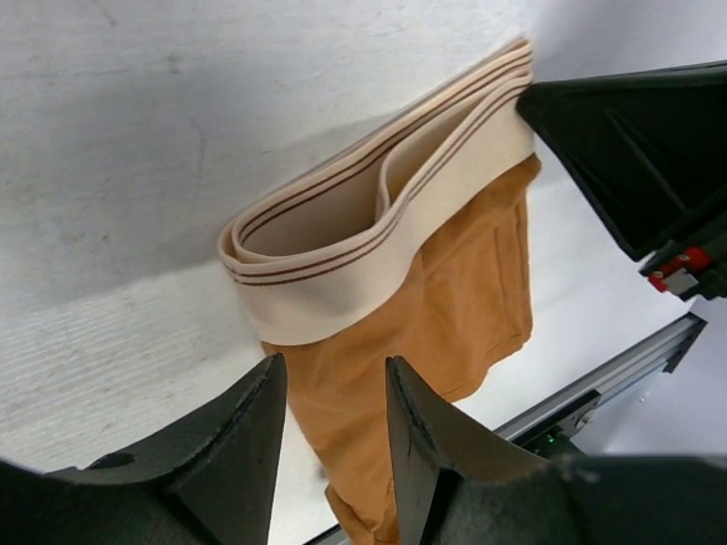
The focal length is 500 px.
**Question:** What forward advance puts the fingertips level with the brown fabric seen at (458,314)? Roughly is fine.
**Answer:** In the gripper's forward direction, the gap from the tips to the brown fabric seen at (458,314) measures 8 cm.

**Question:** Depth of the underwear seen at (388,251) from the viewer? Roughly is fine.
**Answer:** The distance from the camera to the underwear seen at (388,251) is 17 cm.

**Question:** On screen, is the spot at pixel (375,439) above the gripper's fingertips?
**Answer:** No.

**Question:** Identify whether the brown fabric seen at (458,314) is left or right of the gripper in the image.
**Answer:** The side of the gripper that the brown fabric seen at (458,314) is on is the right.

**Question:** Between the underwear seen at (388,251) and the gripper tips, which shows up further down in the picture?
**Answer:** The gripper tips are further down in the picture.

